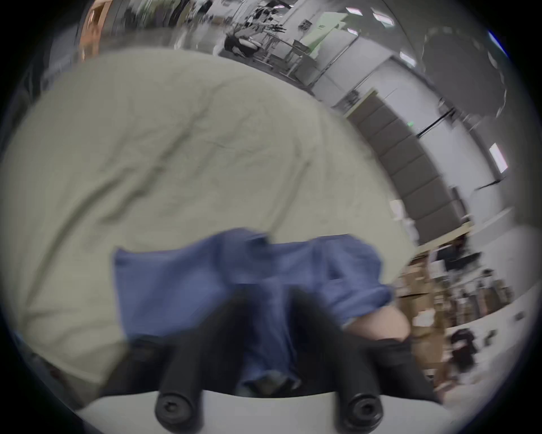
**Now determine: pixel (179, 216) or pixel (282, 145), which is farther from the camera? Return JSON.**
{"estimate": "pixel (282, 145)"}

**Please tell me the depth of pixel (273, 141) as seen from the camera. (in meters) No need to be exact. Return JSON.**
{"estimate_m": 0.37}

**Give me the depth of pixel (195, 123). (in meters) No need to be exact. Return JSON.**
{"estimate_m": 0.27}

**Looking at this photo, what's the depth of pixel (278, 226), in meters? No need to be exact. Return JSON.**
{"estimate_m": 0.26}

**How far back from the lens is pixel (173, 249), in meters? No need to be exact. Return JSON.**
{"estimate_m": 0.17}

